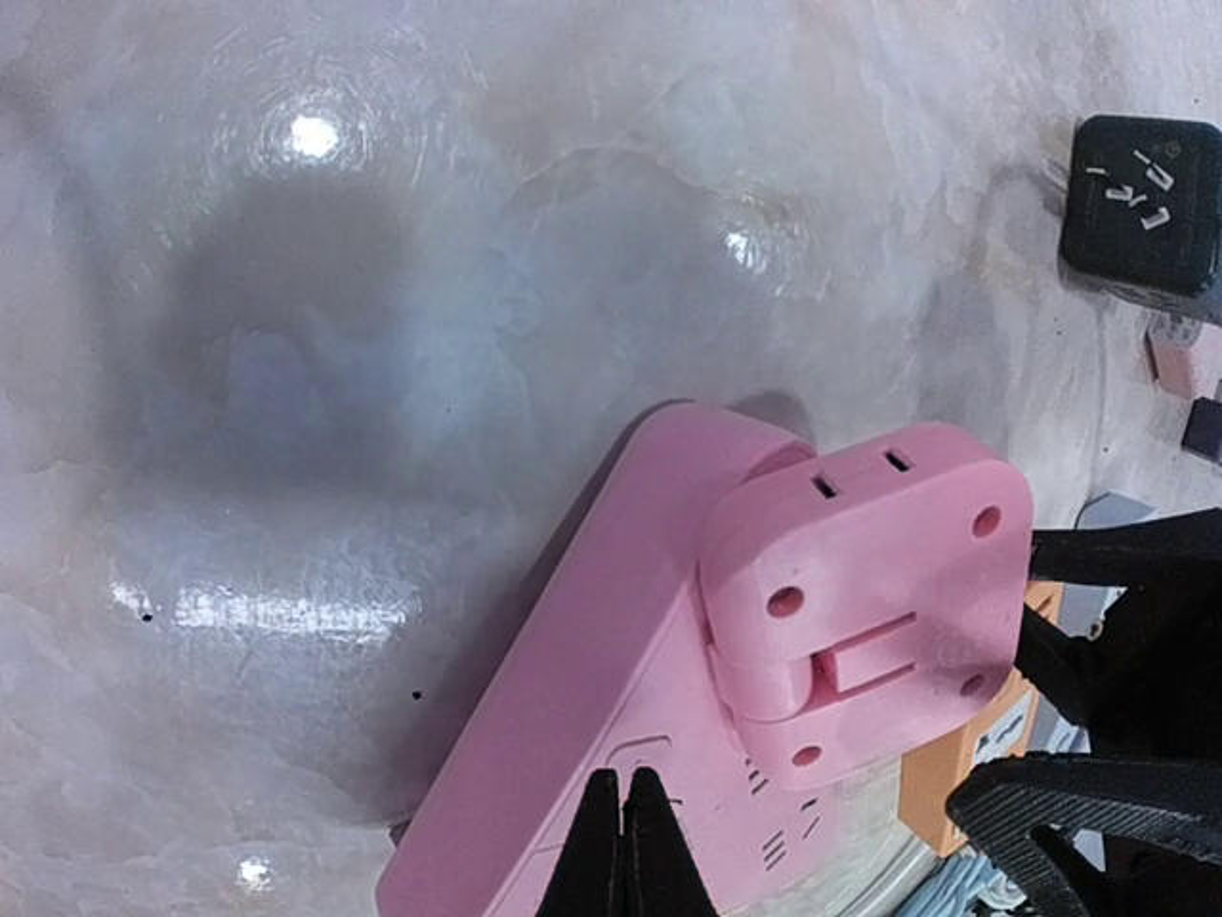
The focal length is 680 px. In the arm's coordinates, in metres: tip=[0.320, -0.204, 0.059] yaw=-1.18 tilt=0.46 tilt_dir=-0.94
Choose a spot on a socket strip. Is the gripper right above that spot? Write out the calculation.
Socket strip: pixel (554, 707)
Going straight down, the gripper lands at: (573, 724)
Gap right in the image ~ -0.001 m
Gap up in the image ~ 0.000 m
Image right, in the arm's axes = (cos(yaw), sin(yaw)) = (cos(-1.18), sin(-1.18)) = (0.381, -0.925)
Image up, in the arm's axes = (-sin(yaw), cos(yaw)) = (0.925, 0.381)
Move = gap right * image right + gap up * image up = -0.001 * (0.381, -0.925) + 0.000 * (0.925, 0.381) = (0.000, 0.001) m
Goal = tip + move = (0.320, -0.204) + (0.000, 0.001) = (0.320, -0.203) m
Distance to move = sqrt(0.000**2 + 0.001**2) = 0.001 m
Lined up (within 0.02 m)? 0.001 < 0.02, so yes
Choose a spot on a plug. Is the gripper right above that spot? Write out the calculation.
Plug: pixel (867, 574)
Going straight down, the gripper lands at: (573, 724)
Gap right in the image ~ 0.041 m
Gap up in the image ~ 0.029 m
Image right, in the arm's axes = (cos(yaw), sin(yaw)) = (cos(-1.18), sin(-1.18)) = (0.381, -0.925)
Image up, in the arm's axes = (-sin(yaw), cos(yaw)) = (0.925, 0.381)
Move = gap right * image right + gap up * image up = 0.041 * (0.381, -0.925) + 0.029 * (0.925, 0.381) = (0.042, -0.027) m
Goal = tip + move = (0.320, -0.204) + (0.042, -0.027) = (0.362, -0.231) m
Distance to move = sqrt(0.042**2 + (-0.027)**2) = 0.050 m
Lined up (within 0.02 m)? 0.050 >= 0.02, so no
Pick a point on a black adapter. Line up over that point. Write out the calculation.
Black adapter: pixel (1142, 201)
Going straight down, the gripper lands at: (573, 724)
Gap right in the image ~ 0.191 m
Gap up in the image ~ 0.098 m
Image right, in the arm's axes = (cos(yaw), sin(yaw)) = (cos(-1.18), sin(-1.18)) = (0.381, -0.925)
Image up, in the arm's axes = (-sin(yaw), cos(yaw)) = (0.925, 0.381)
Move = gap right * image right + gap up * image up = 0.191 * (0.381, -0.925) + 0.098 * (0.925, 0.381) = (0.163, -0.139) m
Goal = tip + move = (0.320, -0.204) + (0.163, -0.139) = (0.483, -0.343) m
Distance to move = sqrt(0.163**2 + (-0.139)**2) = 0.214 m
Lined up already (within 0.02 m)? 0.214 >= 0.02, so no
